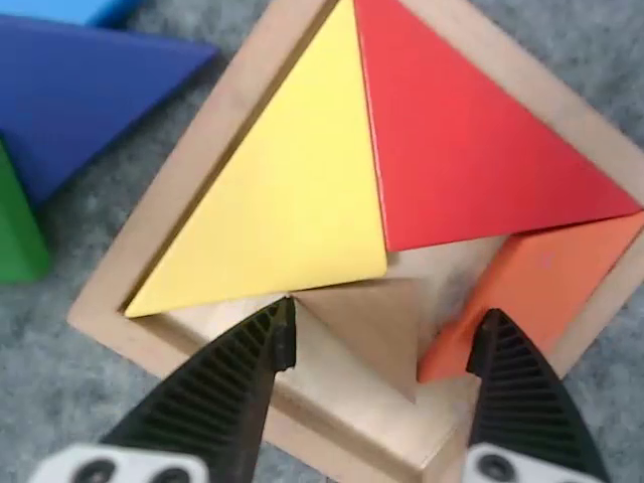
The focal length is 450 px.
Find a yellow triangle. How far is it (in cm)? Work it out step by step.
Pixel: (287, 220)
Edges: (234, 154), (385, 259)
Size in pixels = √((385 - 234)² + (259 - 154)²) = 184 px
Real size ≈ 4.8 cm
Distance = focal length · real size / size in pixels = 450 · 4.8 / 184 = 11.7 cm
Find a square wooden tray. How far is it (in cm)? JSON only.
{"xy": [336, 417], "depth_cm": 13.7}
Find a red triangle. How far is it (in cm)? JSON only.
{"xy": [473, 168], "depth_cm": 11.7}
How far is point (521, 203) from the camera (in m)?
0.119
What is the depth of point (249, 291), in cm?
12.3
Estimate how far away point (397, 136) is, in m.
0.115
